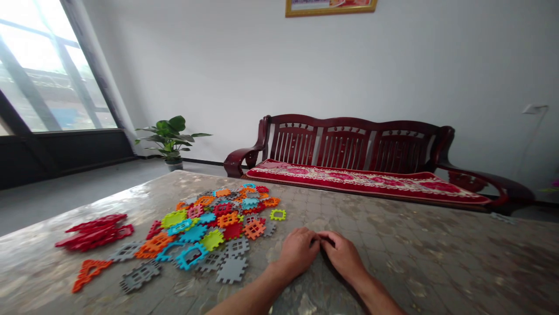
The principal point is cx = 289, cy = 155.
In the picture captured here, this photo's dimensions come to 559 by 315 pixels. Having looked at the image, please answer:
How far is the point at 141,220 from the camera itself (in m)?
0.432

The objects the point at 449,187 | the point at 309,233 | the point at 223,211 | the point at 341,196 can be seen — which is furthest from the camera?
the point at 449,187

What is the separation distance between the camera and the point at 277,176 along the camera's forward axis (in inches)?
39.38

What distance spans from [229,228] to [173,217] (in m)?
0.198

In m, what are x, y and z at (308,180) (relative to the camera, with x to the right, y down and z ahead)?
(0.131, 0.237, 0.973)

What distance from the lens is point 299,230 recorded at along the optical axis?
0.372 meters

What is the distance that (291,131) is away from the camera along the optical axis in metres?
1.421

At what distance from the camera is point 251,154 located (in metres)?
1.218

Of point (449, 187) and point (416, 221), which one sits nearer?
point (416, 221)

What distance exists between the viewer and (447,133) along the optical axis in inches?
45.35

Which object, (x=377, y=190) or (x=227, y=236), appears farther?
(x=377, y=190)

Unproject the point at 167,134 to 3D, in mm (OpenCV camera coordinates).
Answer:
(-1345, -309, 1506)

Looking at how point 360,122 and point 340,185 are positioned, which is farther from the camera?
point 360,122

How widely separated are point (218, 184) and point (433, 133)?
178.8 cm

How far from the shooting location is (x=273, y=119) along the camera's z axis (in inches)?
56.94

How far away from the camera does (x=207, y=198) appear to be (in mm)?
509

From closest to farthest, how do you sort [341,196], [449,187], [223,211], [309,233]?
1. [309,233]
2. [223,211]
3. [341,196]
4. [449,187]

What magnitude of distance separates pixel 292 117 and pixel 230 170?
2.971 ft

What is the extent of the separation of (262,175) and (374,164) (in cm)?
109.7

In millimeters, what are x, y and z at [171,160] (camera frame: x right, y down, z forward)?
(-1475, 78, 1710)

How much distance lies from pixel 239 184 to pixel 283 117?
1045mm

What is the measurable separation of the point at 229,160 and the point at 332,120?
3.411 feet

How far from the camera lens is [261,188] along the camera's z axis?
24.41 inches
